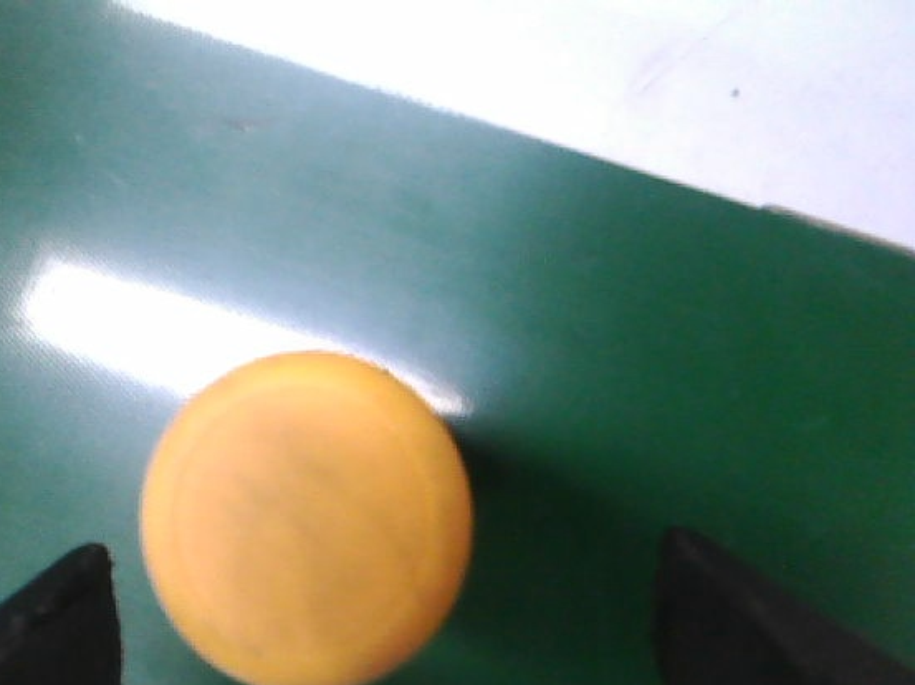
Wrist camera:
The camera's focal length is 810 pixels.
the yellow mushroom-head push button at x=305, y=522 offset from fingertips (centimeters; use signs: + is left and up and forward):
[1.2, 1.7, -0.7]
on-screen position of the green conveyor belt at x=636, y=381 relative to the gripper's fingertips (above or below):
above
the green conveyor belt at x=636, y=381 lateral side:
right
